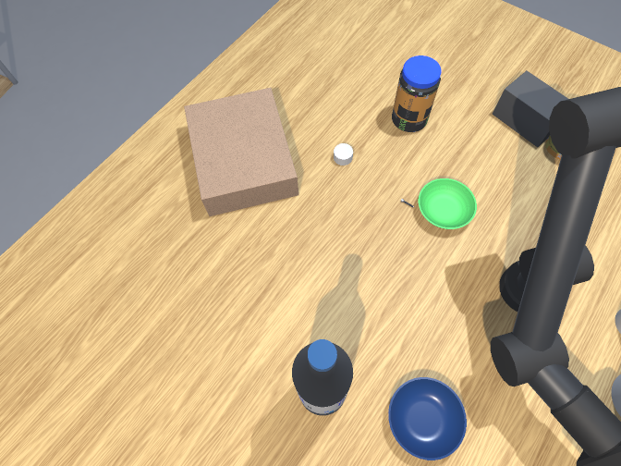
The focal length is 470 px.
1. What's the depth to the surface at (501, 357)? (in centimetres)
about 64.9 centimeters
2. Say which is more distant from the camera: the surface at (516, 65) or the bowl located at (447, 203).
the surface at (516, 65)
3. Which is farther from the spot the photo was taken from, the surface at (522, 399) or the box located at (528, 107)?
the box located at (528, 107)
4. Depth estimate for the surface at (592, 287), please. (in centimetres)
about 80.8 centimeters
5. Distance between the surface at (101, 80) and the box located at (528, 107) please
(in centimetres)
about 172.0 centimeters
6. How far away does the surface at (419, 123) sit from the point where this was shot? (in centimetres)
about 92.5 centimeters
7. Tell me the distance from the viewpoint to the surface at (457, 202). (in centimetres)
about 87.9 centimeters
